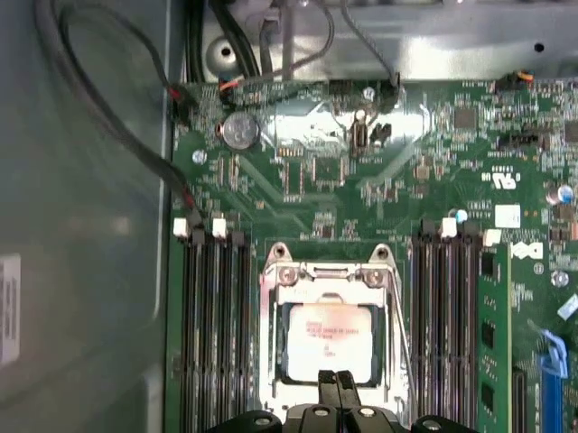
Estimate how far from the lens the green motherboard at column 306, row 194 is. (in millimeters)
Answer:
I'd estimate 198 mm.
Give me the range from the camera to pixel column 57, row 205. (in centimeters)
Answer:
11.8 cm, roughly.
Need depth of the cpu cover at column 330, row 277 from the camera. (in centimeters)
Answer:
Looks like 19.0 cm.
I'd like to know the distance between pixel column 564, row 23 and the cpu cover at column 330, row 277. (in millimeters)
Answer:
About 199 mm apart.
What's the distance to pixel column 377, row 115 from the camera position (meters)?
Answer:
Looks like 0.197 m.
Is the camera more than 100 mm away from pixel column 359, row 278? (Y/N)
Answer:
Y.
